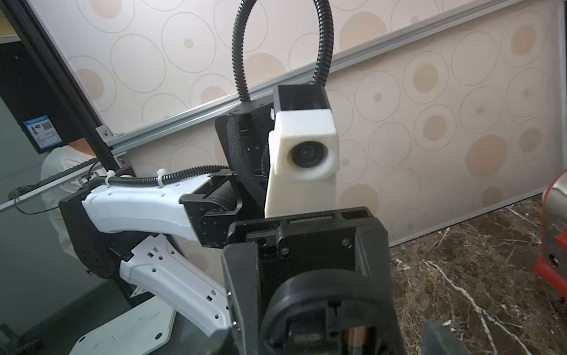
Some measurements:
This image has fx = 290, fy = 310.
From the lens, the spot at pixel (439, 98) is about six hundred sixteen millimetres away.
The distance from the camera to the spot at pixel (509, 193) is six hundred eighty-one millimetres.
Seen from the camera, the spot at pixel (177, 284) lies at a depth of four hundred forty-seven millimetres.
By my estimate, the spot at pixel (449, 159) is six hundred sixty-three millimetres from the camera.
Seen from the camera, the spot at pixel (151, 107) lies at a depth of six hundred sixty-seven millimetres.
